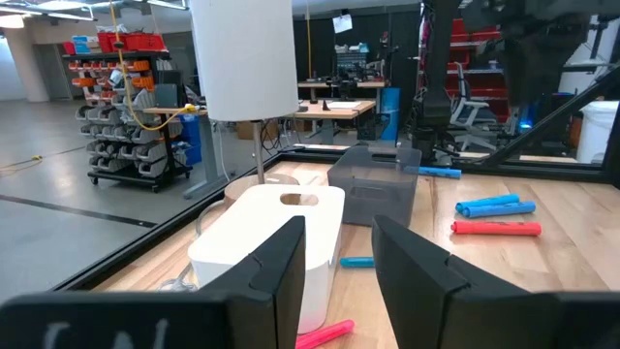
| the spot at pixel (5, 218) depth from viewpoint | 254.8 centimetres |
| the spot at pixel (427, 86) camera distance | 66.7 centimetres |
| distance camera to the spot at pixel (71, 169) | 369.0 centimetres |
